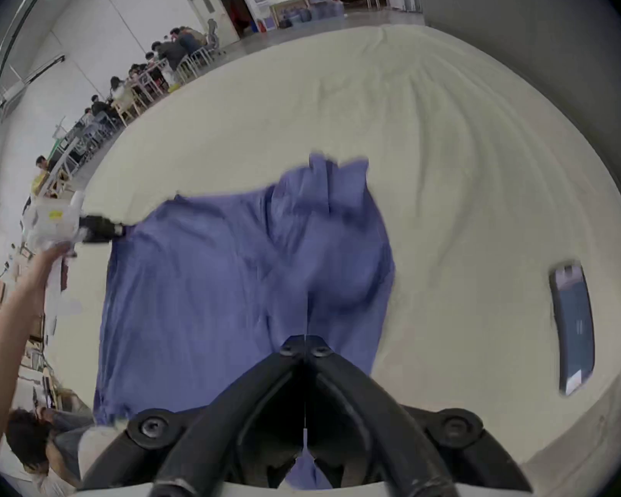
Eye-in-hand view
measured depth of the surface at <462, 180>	249 millimeters
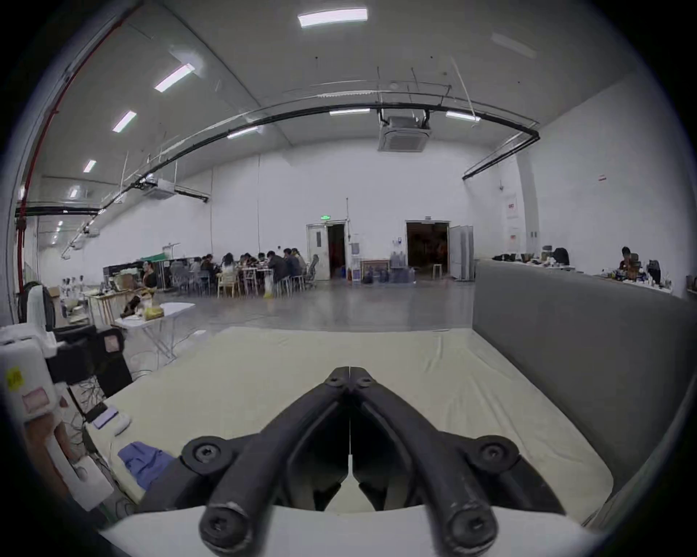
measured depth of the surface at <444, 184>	6419 millimeters
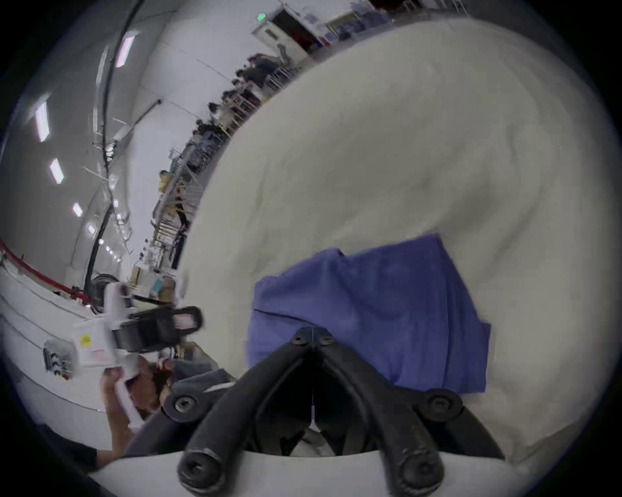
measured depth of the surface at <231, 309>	389 millimeters
